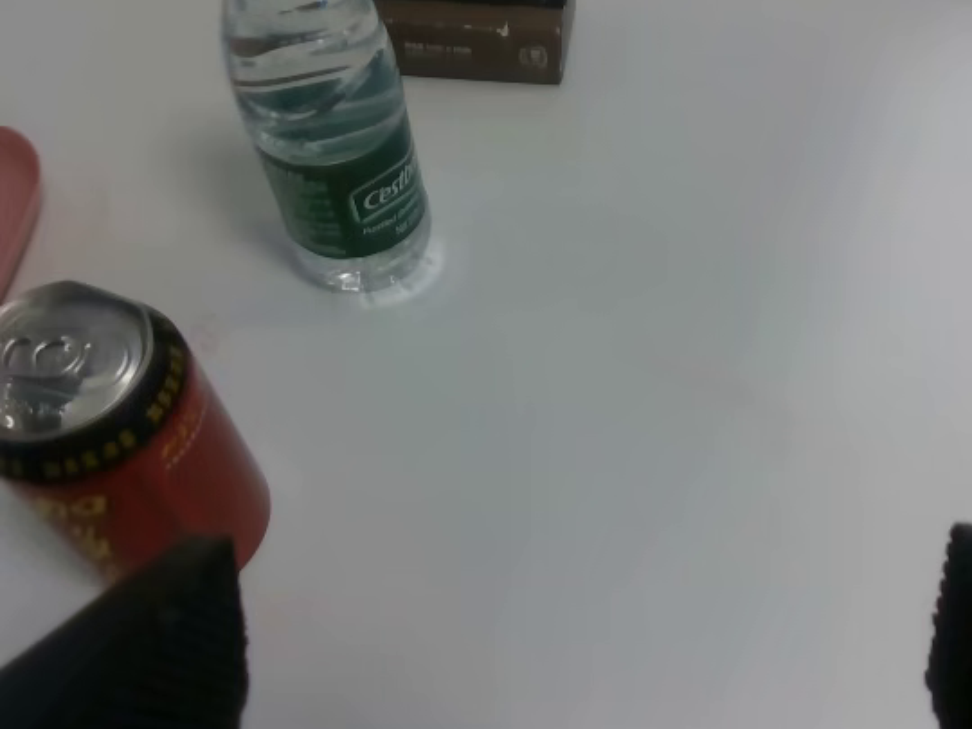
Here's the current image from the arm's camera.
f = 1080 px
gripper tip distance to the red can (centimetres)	23.1
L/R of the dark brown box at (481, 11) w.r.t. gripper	left
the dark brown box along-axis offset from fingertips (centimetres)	43.8
